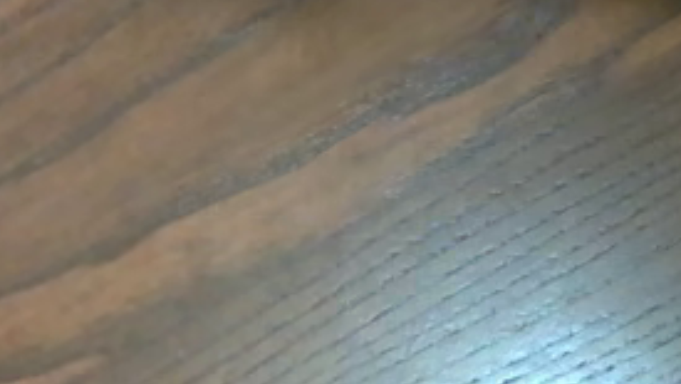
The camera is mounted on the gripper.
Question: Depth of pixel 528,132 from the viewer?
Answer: 0.168 m

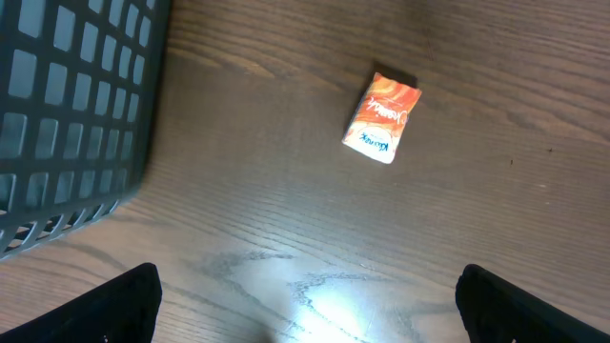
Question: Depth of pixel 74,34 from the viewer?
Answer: 0.203 m

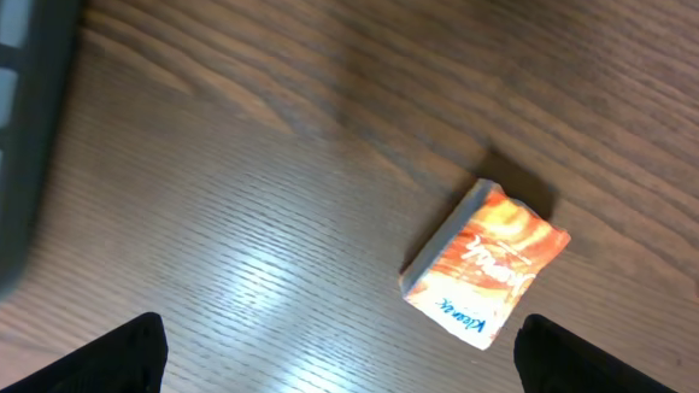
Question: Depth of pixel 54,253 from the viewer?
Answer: 0.227 m

